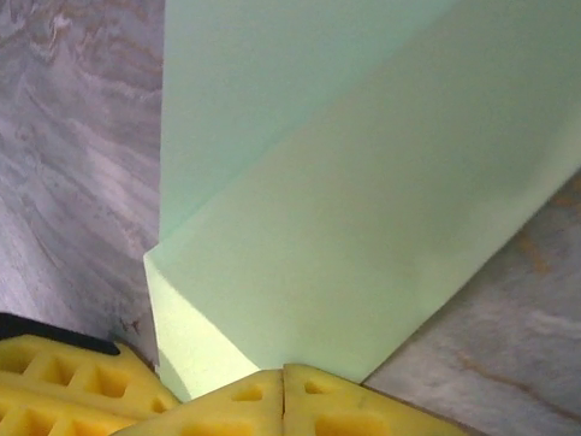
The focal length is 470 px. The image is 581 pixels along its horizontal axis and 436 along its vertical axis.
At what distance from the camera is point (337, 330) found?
8.3 centimetres

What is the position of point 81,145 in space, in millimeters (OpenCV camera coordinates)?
(-63, -22, 139)

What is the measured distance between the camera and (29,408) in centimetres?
10.7

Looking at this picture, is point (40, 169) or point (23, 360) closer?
point (23, 360)

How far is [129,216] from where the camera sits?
0.420ft

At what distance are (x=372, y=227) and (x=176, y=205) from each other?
0.182 ft

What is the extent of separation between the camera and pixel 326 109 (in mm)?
75

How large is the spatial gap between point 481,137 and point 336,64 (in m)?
0.025

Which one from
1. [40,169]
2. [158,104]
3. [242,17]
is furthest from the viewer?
[40,169]

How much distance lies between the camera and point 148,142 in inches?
4.51

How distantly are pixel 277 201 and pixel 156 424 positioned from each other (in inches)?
1.63

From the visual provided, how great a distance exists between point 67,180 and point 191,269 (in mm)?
68

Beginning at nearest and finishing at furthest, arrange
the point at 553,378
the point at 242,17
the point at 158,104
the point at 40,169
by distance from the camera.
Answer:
the point at 553,378
the point at 242,17
the point at 158,104
the point at 40,169

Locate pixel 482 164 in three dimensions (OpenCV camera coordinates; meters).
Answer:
(0.025, -0.007, 0.060)

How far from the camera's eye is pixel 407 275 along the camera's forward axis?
0.071m

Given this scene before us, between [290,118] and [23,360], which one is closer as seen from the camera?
[290,118]

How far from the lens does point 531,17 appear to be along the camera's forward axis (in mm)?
55

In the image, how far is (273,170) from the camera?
0.085 m

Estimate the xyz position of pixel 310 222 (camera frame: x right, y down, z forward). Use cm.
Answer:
(0.3, 0.1, 8.1)

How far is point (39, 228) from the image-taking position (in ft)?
0.581

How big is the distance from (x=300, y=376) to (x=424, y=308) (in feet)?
0.090

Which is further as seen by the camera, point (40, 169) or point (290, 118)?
point (40, 169)

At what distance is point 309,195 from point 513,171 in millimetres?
33
